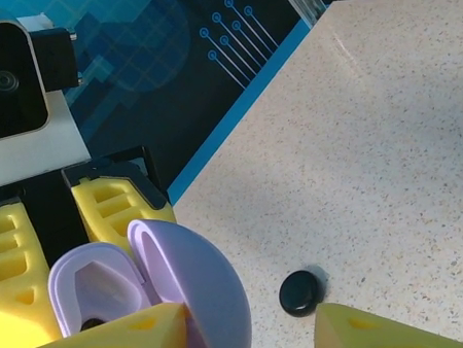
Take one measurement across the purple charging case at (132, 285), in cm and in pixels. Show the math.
Real size ≈ 4.9 cm
Edges: (66, 253), (250, 342)
Size in pixels = √((250 − 66)² + (342 − 253)²) = 204 px
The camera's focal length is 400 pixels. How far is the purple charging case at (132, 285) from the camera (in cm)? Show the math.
Depth = focal length × real size ÷ size in pixels = 400 × 4.9 ÷ 204 = 9.6 cm
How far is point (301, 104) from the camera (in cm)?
63.6
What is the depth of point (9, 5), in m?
0.581
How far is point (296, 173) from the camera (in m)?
0.553
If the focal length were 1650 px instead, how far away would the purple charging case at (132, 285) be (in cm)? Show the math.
Depth = focal length × real size ÷ size in pixels = 1650 × 4.9 ÷ 204 = 39.6 cm
